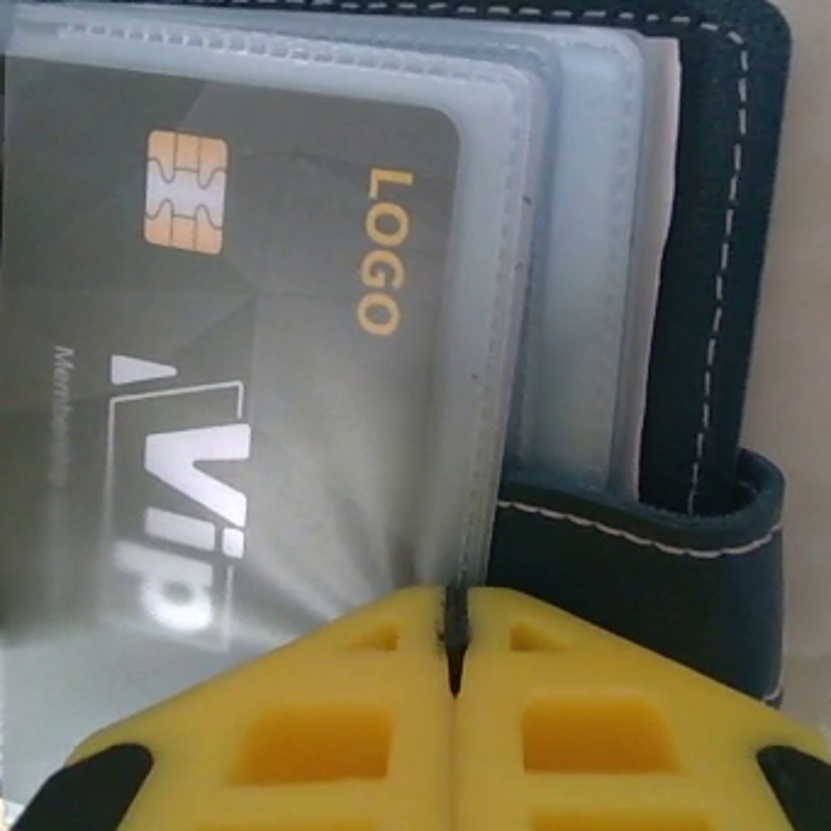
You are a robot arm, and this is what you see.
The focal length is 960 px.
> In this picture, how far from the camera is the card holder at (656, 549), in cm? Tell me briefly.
Somewhere near 8.2 centimeters.
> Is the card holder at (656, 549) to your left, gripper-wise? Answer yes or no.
no
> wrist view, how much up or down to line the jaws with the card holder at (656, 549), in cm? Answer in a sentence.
Moving 1.6 centimeters up aligns it.
